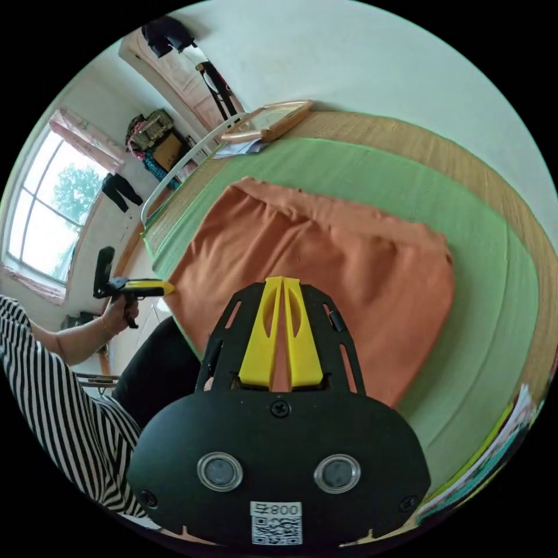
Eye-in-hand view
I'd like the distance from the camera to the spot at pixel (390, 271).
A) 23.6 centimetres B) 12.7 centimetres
A
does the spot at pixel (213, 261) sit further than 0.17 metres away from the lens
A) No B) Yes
B
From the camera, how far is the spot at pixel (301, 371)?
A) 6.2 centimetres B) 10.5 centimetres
A
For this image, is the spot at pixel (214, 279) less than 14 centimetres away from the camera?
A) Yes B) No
B
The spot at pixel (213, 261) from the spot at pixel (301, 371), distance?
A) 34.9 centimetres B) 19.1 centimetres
A
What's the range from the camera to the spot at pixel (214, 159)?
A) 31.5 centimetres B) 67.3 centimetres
B
